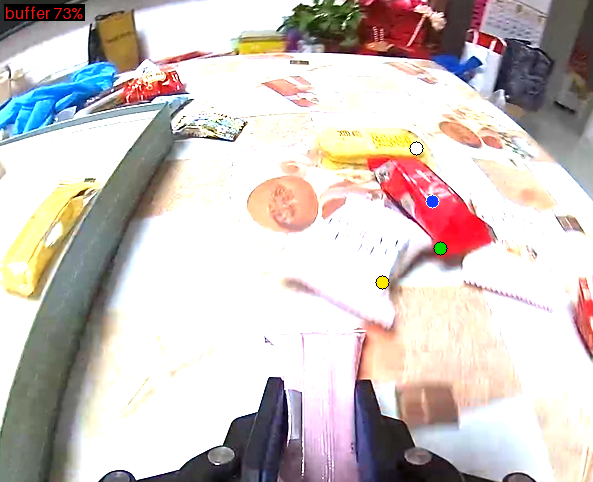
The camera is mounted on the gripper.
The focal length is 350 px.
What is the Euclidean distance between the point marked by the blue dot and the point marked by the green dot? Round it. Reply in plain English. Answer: The direct distance between the point marked by the blue dot and the point marked by the green dot works out to 1 inch.
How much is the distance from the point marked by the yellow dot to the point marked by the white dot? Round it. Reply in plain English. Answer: The distance from the point marked by the yellow dot to the point marked by the white dot is 5 inches.
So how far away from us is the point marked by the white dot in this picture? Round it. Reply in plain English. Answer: Seen from the camera, the point marked by the white dot lies at a depth of 9 inches.
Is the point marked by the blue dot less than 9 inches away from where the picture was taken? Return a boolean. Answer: True
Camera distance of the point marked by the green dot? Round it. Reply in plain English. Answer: The camera depth at the point marked by the green dot is 6 inches.
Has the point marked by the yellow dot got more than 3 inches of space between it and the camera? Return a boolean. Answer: True
